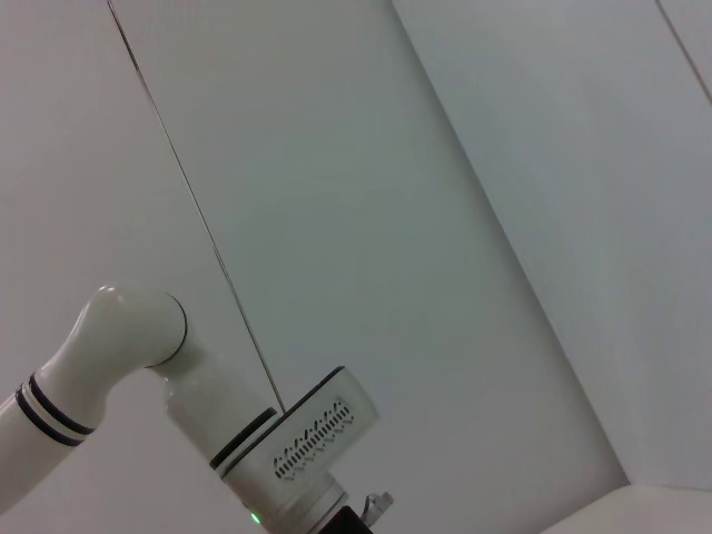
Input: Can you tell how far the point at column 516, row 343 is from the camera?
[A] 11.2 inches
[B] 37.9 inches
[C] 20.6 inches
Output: [B] 37.9 inches
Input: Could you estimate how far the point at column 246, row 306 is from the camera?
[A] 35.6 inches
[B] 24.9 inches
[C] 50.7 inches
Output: [A] 35.6 inches
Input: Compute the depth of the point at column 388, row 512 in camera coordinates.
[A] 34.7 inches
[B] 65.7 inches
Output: [A] 34.7 inches
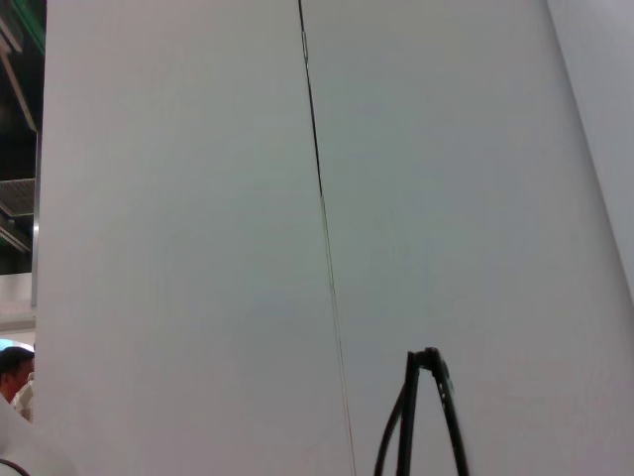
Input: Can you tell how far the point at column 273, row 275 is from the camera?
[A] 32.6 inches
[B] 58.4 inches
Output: [A] 32.6 inches
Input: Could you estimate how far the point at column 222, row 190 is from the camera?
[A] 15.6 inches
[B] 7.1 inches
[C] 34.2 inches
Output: [C] 34.2 inches
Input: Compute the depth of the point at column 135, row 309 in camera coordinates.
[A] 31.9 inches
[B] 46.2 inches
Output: [A] 31.9 inches
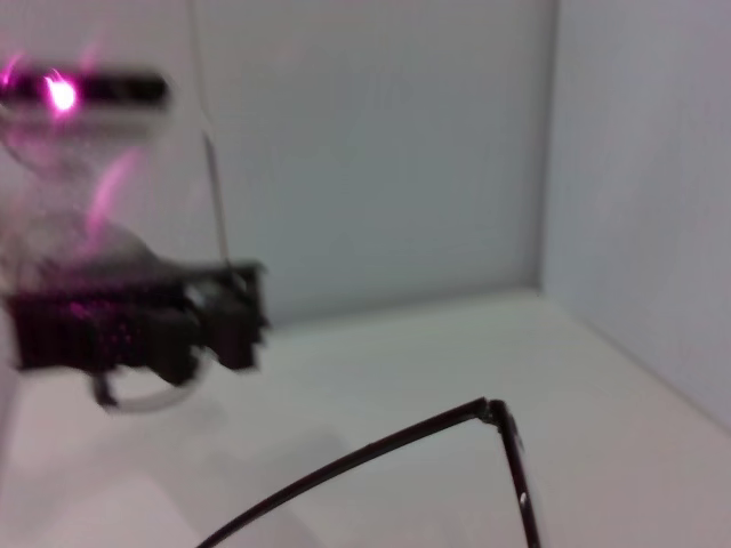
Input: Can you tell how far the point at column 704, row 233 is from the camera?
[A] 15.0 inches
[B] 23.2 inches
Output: [B] 23.2 inches
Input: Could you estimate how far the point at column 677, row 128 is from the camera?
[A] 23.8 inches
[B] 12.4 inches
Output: [A] 23.8 inches
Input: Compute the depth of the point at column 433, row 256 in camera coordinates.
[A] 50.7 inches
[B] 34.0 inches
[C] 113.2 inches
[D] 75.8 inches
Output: [B] 34.0 inches
